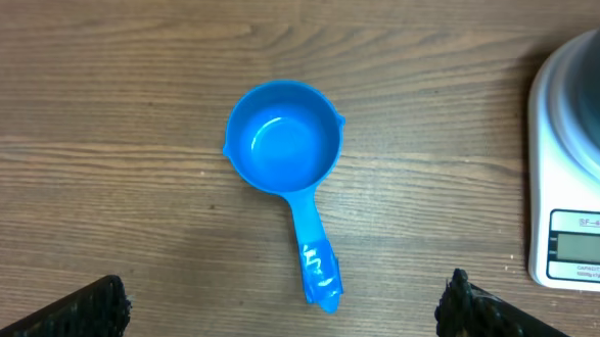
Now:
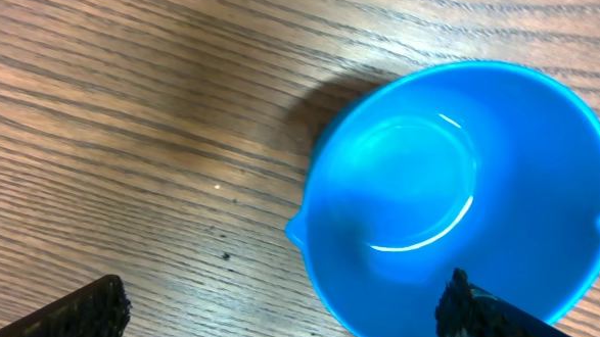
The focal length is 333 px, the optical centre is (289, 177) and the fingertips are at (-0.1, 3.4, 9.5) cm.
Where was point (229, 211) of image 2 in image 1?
[210, 183]
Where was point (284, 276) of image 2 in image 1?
[244, 210]
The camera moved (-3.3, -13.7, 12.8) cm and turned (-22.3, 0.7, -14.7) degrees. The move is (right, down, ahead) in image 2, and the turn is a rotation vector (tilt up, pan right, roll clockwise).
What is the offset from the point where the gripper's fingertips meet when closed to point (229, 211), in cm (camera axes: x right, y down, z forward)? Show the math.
In image 1: (210, 183)
Lens distortion: small
With the camera's turn undone = (210, 183) rotated by (22.3, -0.7, 14.7) degrees = (218, 25)
Disparity in y = 25 - 211 = -186 px
Pixels from centre = 25 - 177 = -152 px
Depth = (focal length × move down - pixels from centre × move ahead) / disparity = (333 × (-13.7) - (-152) × 12.8) / (-186) = (-4562.1 - (-1945.6)) / (-186) = -2616.5 / (-186) = 14.1 cm
Right of the camera = (x - centre x) × depth / focal length = (229 - 289) × 14.1 / 333 = -2.5 cm
Down from the camera = (y - centre y) × depth / focal length = (211 - 177) × 14.1 / 333 = 1.4 cm
From the fingertips = (right, down, depth) - fingertips = (-2.5, 1.4, 14.1) - (-0.1, 3.4, 9.5) = (-2.4, -2.0, 4.6) cm
Would the fingertips close on that exact spot? no
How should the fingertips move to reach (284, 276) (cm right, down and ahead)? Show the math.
In image 1: (244, 210)
Lens distortion: small
With the camera's turn undone = (244, 210) rotated by (22.3, -0.7, 14.7) degrees = (248, 65)
Disparity in y = 65 - 276 = -211 px
Pixels from centre = 65 - 177 = -112 px
Depth = (focal length × move down - pixels from centre × move ahead) / disparity = (333 × (-13.7) - (-112) × 12.8) / (-211) = (-4562.1 - (-1433.6)) / (-211) = -3128.5 / (-211) = 14.8 cm
Right of the camera = (x - centre x) × depth / focal length = (284 - 289) × 14.8 / 333 = -0.2 cm
Down from the camera = (y - centre y) × depth / focal length = (276 - 177) × 14.8 / 333 = 4.4 cm
From the fingertips = (right, down, depth) - fingertips = (-0.2, 4.4, 14.8) - (-0.1, 3.4, 9.5) = (-0.1, 1.0, 5.3) cm
Would the fingertips close on that exact spot? no
